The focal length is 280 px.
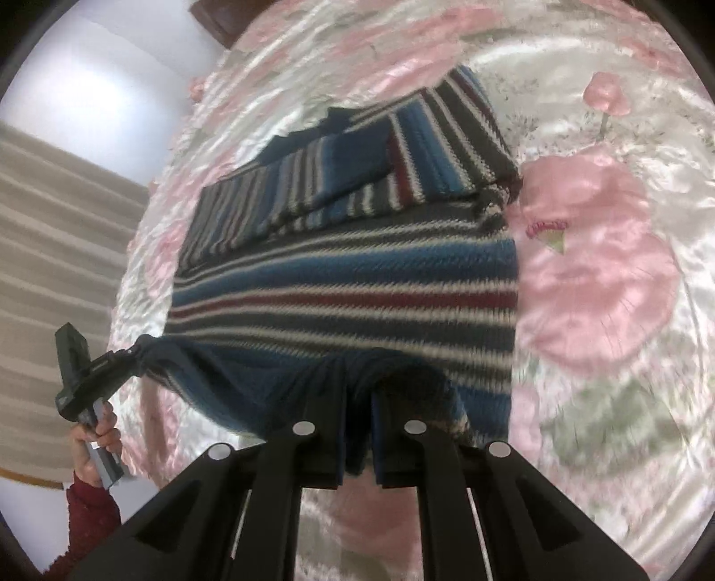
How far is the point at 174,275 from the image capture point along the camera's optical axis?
43.8 cm

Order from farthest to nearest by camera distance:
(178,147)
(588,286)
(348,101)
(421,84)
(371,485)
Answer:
(178,147)
(348,101)
(421,84)
(371,485)
(588,286)

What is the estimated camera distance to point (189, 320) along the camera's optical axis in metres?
0.356

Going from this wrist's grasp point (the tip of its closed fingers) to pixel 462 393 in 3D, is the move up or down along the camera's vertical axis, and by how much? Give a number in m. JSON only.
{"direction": "down", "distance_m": 0.021}

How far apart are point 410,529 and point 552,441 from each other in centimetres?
12.0

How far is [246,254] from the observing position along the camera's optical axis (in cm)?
33.6

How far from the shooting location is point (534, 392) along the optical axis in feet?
0.456

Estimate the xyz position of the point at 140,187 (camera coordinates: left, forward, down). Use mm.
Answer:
(1095, 965, -585)

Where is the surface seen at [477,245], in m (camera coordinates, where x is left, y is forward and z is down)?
(-0.088, 0.183, -0.042)

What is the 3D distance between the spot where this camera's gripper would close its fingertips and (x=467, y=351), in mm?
80

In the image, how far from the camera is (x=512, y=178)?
6.71 inches

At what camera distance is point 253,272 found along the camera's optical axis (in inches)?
12.27

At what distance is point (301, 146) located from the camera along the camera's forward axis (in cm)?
34.8

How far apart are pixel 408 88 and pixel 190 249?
43.1 centimetres

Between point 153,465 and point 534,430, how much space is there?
608 mm

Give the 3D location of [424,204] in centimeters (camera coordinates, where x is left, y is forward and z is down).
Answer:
(-5.8, 22.0, -8.5)

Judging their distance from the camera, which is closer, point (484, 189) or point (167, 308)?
point (484, 189)

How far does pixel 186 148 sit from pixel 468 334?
38.56 inches

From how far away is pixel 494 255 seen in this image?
0.569 ft

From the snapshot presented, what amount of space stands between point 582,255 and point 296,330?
245 millimetres

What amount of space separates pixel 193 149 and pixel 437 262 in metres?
0.830

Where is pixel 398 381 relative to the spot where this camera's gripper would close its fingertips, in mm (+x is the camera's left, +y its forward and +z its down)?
(-17, -13, -2)

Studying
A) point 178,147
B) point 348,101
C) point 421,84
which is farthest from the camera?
point 178,147

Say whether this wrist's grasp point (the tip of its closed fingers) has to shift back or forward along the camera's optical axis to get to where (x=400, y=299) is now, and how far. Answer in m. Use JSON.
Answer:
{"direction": "forward", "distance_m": 0.077}

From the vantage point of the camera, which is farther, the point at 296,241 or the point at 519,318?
the point at 296,241

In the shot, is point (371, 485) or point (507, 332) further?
point (371, 485)

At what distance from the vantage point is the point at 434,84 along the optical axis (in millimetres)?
256
